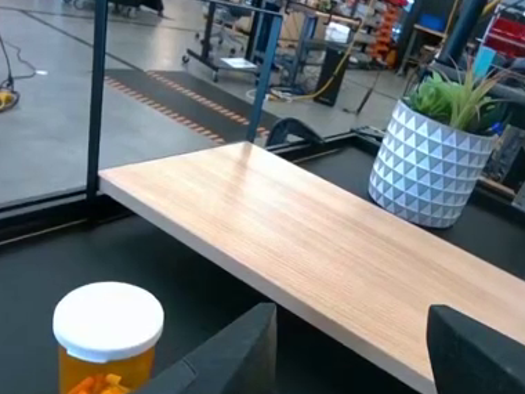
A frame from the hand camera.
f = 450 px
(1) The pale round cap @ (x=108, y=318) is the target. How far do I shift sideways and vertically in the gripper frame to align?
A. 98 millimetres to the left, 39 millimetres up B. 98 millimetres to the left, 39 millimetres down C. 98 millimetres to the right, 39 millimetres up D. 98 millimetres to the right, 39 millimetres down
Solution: B
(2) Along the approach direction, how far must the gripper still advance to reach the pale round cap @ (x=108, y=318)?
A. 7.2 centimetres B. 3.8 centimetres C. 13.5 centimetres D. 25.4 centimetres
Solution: A
